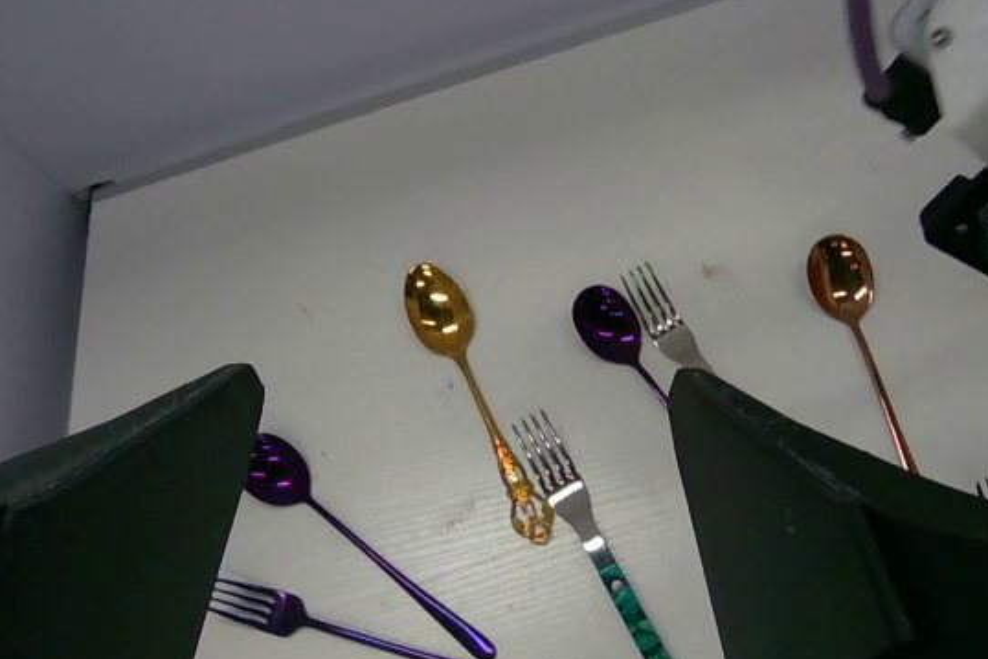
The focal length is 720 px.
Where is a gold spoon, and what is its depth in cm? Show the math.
Location: (437, 311)
Opposite edges: (415, 266), (550, 535)
Size in pixels = √((550 − 415)² + (535 − 266)²) = 301 px
Actual size ≈ 19.8 cm
Distance = focal length × actual size ÷ size in pixels = 720 × 19.8 ÷ 301 = 47.4 cm
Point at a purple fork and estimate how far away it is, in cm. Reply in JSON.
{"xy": [270, 610], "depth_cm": 42.3}
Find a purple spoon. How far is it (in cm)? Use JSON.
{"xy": [280, 472], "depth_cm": 45.3}
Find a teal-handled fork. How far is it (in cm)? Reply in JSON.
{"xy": [544, 452], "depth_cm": 44.2}
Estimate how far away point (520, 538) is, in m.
0.42
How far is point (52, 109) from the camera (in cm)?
61.1
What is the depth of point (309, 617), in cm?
42.1
